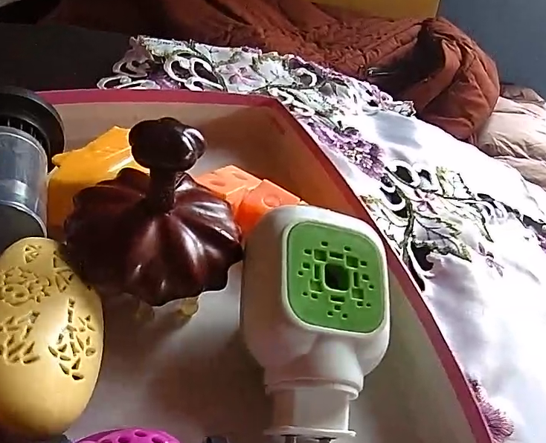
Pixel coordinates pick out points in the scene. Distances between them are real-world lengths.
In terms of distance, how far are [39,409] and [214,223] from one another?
8.9 cm

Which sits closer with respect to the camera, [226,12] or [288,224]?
[288,224]

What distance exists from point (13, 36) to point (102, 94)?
0.747 feet

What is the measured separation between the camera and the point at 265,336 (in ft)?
0.447

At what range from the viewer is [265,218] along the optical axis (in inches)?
6.16

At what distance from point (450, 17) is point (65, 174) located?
0.975 metres

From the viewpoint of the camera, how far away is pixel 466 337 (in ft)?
0.752

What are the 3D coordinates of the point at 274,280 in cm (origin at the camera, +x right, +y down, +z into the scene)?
(0.1, 1.8, 14.1)

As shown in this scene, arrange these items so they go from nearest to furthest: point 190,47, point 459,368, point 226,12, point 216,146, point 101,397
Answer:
point 101,397 → point 459,368 → point 216,146 → point 190,47 → point 226,12

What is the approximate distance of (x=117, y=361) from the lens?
14.5cm

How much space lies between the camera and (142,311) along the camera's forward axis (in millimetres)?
161

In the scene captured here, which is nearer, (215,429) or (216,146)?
(215,429)

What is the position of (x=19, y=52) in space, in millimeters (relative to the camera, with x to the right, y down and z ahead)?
(-206, -162, 341)

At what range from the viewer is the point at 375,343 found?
0.469ft

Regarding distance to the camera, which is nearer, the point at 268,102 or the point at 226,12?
the point at 268,102

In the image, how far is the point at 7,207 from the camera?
0.139 m

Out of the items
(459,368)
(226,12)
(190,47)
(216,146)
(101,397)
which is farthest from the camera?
(226,12)

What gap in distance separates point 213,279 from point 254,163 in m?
0.130

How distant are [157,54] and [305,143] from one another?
15.7 cm

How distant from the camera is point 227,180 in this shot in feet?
0.683

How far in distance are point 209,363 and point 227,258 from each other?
0.127 feet

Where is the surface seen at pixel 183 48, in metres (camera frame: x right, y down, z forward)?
(-0.064, -0.144, 0.355)

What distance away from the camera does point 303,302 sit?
139 mm
